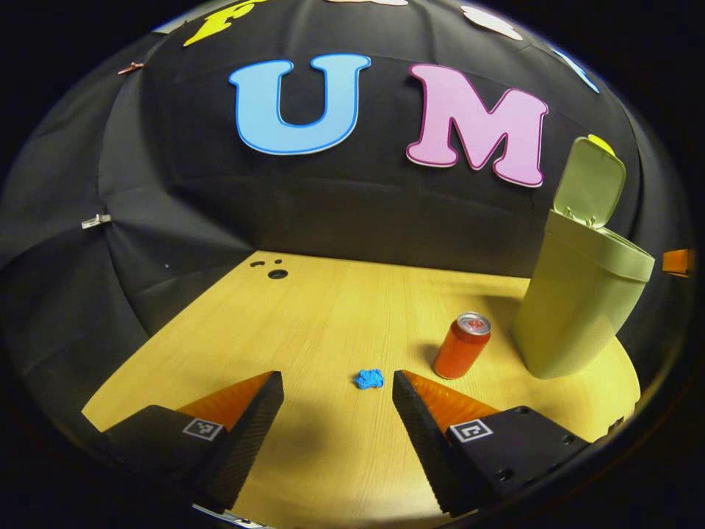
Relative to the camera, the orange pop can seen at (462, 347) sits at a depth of 27.2 centimetres.
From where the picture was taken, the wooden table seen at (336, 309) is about 46.4 centimetres away.
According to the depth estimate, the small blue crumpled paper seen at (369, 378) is 29.9 centimetres from the camera.
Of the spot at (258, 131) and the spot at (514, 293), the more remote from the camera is the spot at (514, 293).
